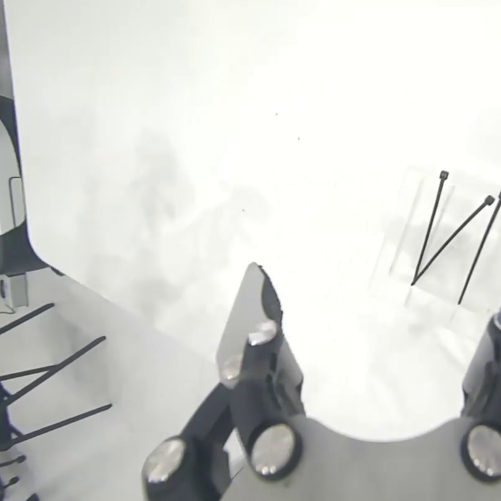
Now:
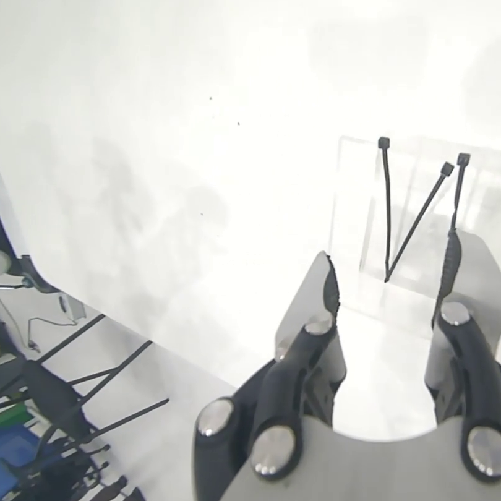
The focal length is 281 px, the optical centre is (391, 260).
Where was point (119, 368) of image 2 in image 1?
[61, 366]
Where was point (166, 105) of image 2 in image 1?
[230, 113]
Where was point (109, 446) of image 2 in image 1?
[24, 457]
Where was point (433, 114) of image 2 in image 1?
[471, 156]
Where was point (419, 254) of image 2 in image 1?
[445, 264]
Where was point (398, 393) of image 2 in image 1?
[405, 387]
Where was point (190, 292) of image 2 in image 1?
[211, 282]
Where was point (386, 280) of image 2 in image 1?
[412, 284]
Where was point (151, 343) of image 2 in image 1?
[104, 340]
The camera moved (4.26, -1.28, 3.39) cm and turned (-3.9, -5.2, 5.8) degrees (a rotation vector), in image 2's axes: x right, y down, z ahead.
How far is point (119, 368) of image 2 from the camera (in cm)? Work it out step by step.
Match in image 1: (61, 366)
Lens distortion: too large to triangulate
Depth by eye ≈ 171.1 cm
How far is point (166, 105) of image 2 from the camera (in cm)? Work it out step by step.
Match in image 1: (230, 113)
Lens distortion: too large to triangulate
Depth by eye ≈ 21.5 cm
